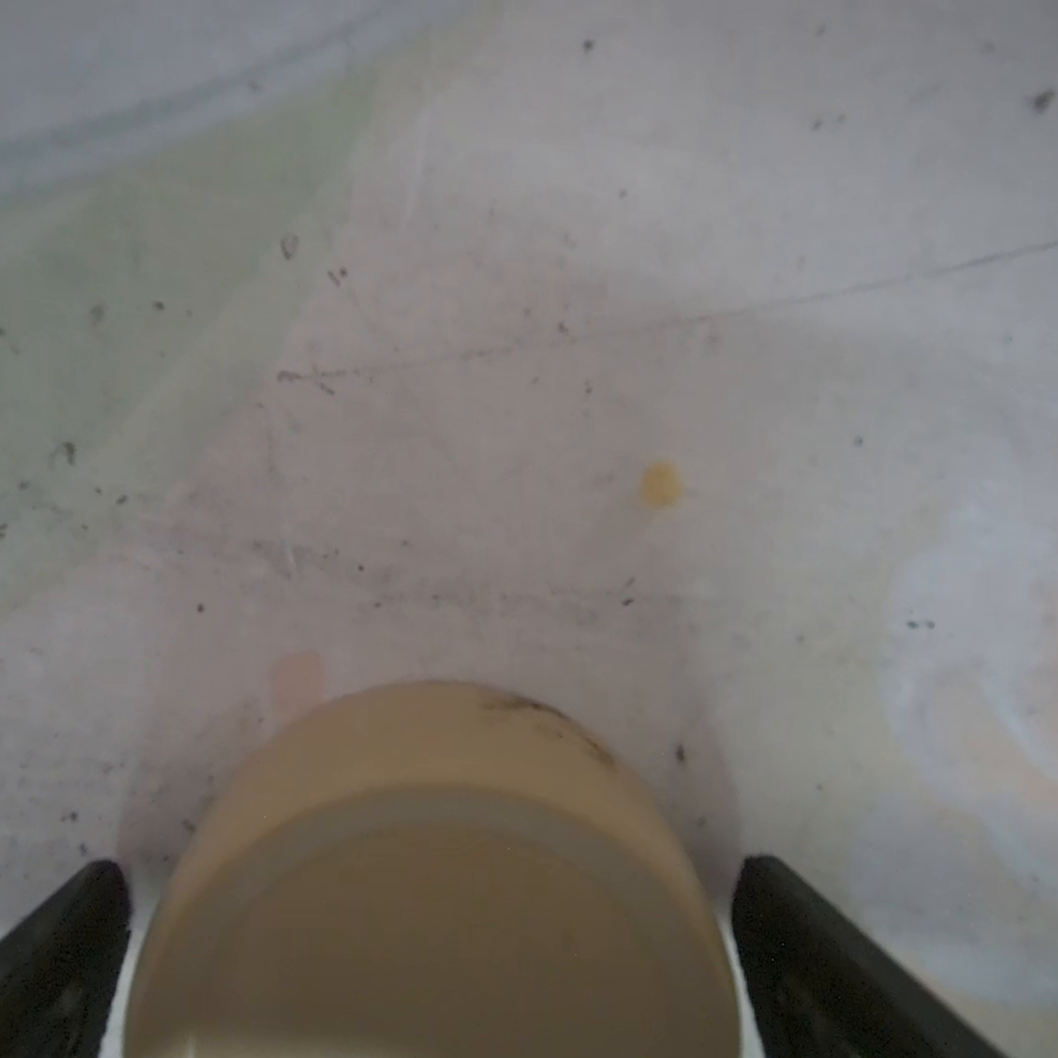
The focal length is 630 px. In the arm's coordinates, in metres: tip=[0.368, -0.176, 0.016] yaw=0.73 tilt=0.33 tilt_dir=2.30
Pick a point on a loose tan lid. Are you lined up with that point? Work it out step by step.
Loose tan lid: at (437, 924)
Going straight down, the gripper lands at: (440, 900)
Error right in the image ~ -0.001 m
Error up in the image ~ 0.011 m, ignoring height (the point only appears below the landing spot because of the viewpoint)
Image right, in the arm's axes = (cos(yaw), sin(yaw)) = (cos(0.73), sin(0.73)) = (0.745, 0.667)
Image up, in the arm's axes = (-sin(yaw), cos(yaw)) = (-0.667, 0.745)
Move = error right * image right + error up * image up = -0.001 * (0.745, 0.667) + 0.011 * (-0.667, 0.745) = (-0.008, 0.008) m
New position = tip + move = (0.368, -0.176) + (-0.008, 0.008) = (0.360, -0.168) m
Length of the move = sqrt((-0.008)**2 + 0.008**2) = 0.011 m
Lined up (within 0.02 m)? 0.011 < 0.02, so yes
